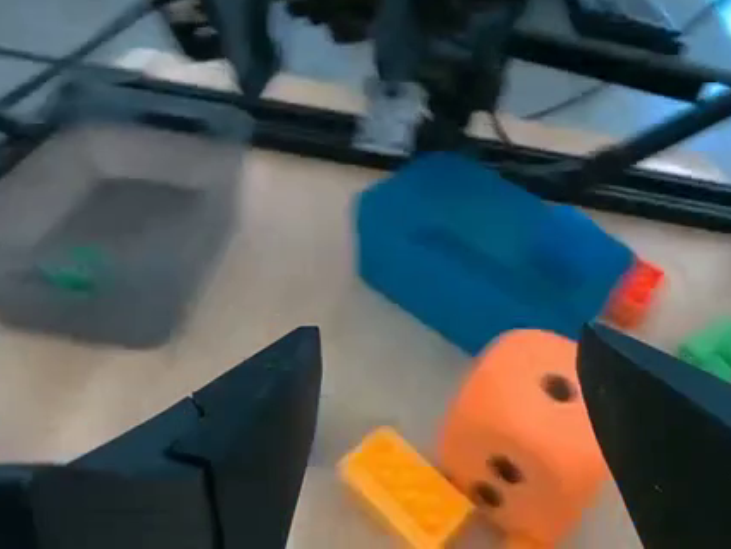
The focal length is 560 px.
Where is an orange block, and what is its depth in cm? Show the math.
Location: (520, 457)
Edge pixels: (472, 370), (597, 495)
Apparent size = √((597 - 472)² + (495 - 370)²) = 177 px
Physical size ≈ 8.0 cm
Distance = focal length · physical size / apparent size = 560 · 8.0 / 177 = 25.3 cm
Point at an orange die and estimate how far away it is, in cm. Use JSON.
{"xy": [632, 299], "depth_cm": 43.7}
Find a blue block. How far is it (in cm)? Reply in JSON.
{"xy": [495, 263], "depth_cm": 47.8}
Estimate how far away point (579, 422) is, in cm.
26.4
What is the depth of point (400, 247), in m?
0.385
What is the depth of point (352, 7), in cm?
27.6
